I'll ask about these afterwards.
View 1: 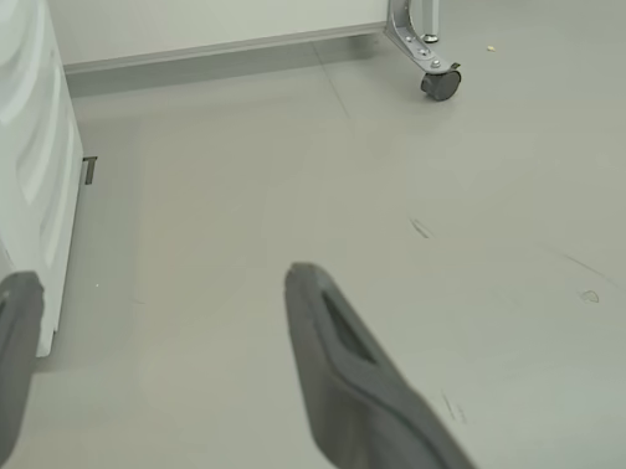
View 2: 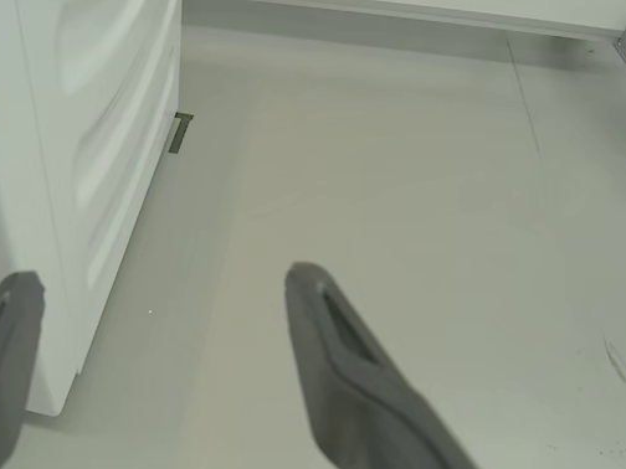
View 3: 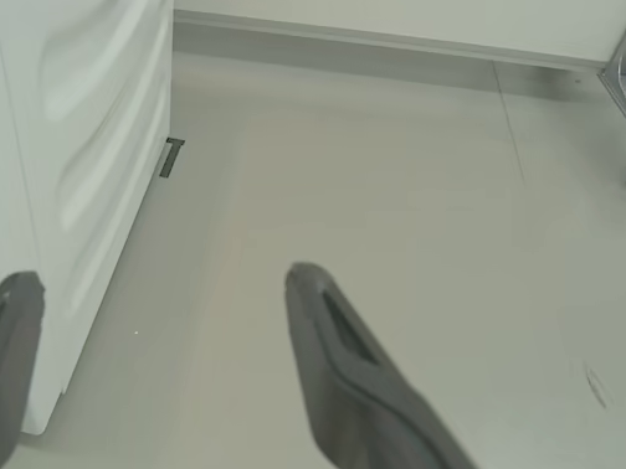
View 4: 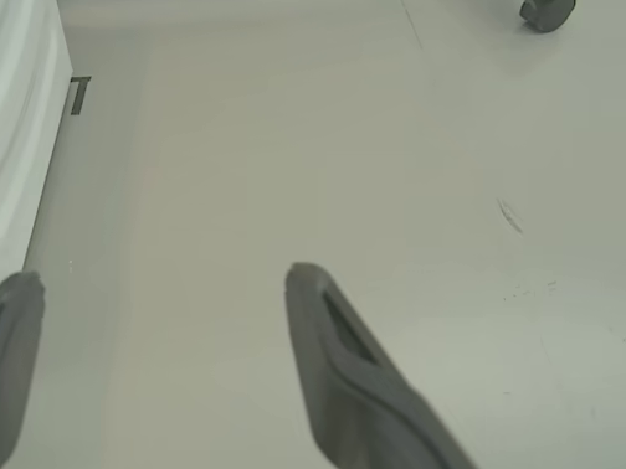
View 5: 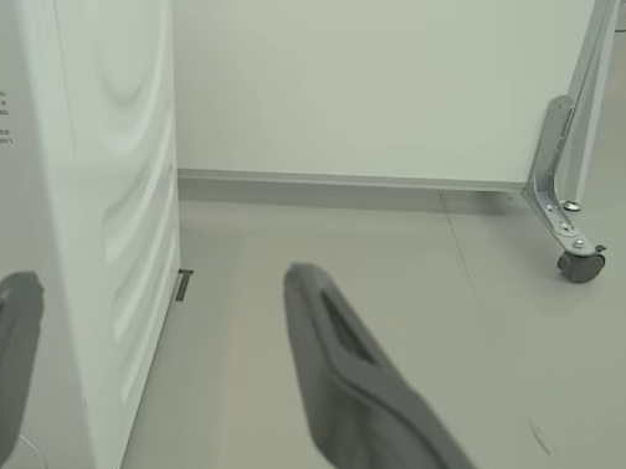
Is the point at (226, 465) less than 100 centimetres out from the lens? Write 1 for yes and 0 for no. 1
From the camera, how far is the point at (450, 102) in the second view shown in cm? 85.5
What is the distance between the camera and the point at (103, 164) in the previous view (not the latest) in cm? 64.1
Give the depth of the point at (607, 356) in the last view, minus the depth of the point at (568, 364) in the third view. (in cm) 26.1
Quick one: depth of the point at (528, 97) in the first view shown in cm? 107.6
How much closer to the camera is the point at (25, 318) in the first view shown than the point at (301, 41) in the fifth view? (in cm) 87.6
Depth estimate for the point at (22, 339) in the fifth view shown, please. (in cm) 9.1
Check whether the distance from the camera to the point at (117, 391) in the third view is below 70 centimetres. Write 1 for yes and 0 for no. 1
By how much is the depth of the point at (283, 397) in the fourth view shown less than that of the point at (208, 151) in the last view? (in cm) 57.6
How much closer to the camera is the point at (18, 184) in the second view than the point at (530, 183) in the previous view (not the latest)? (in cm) 38.0
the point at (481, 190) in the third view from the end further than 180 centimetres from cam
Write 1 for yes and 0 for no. 0
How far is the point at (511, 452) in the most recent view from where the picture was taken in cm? 74.8
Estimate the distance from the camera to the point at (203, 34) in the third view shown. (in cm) 96.8
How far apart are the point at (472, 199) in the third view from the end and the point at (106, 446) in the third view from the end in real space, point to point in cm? 50.1
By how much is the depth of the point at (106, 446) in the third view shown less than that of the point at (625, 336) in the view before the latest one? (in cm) 7.3
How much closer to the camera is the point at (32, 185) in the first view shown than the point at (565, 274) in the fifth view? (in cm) 40.1
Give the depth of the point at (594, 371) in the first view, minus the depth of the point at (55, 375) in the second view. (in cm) 26.0
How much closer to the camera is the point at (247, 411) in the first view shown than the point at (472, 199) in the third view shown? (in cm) 15.6
